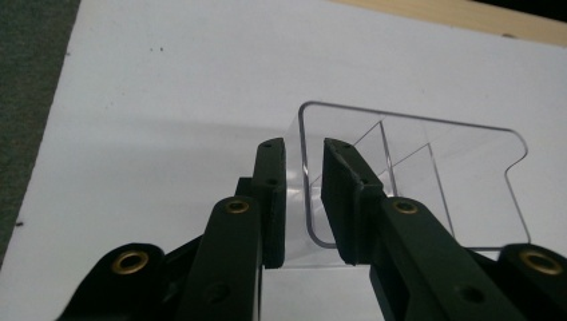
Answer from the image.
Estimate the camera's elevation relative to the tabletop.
20.0 centimetres.
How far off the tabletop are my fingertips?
10.0 centimetres.
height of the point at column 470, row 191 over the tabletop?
0.0 centimetres.
